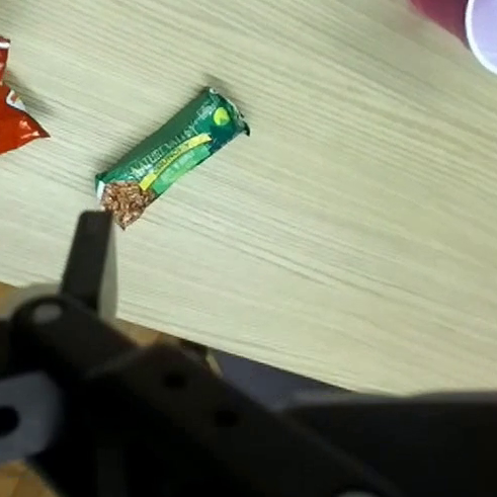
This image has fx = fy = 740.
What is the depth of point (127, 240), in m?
0.615
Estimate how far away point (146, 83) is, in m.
0.569
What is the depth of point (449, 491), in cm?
7.9
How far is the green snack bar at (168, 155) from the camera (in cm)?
57.2
